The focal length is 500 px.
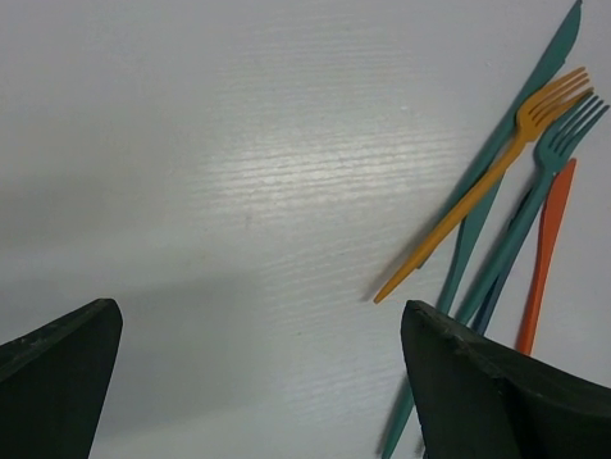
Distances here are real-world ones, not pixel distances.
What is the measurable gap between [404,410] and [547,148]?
178mm

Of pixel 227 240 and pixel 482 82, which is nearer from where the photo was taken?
pixel 227 240

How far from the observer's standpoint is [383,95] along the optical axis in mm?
279

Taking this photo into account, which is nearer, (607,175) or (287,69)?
(287,69)

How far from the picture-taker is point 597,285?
0.325 meters

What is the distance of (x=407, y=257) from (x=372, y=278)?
2.5 cm

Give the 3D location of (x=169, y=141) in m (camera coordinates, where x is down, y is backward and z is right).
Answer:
(-0.044, -0.249, -0.068)

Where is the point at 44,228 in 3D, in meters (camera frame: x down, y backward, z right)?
(0.000, -0.235, -0.127)

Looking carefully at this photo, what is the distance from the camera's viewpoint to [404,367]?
291mm

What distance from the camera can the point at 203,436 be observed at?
0.261m

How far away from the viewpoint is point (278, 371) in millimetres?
270

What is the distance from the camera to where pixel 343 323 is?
279mm

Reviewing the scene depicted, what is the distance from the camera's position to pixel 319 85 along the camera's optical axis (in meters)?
0.269

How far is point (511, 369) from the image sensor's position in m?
0.092

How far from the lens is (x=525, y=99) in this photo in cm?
30.1

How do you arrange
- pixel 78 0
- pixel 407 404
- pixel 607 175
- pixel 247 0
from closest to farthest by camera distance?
pixel 78 0
pixel 247 0
pixel 407 404
pixel 607 175

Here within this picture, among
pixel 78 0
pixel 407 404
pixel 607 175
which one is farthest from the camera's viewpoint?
pixel 607 175

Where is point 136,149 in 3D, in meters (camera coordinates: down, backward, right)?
(-0.040, -0.245, -0.084)

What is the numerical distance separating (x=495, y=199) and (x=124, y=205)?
0.209 metres

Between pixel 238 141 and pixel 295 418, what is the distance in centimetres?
15.4

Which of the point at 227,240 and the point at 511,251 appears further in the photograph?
the point at 511,251

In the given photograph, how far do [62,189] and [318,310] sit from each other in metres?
0.146

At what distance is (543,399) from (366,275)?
20.6cm
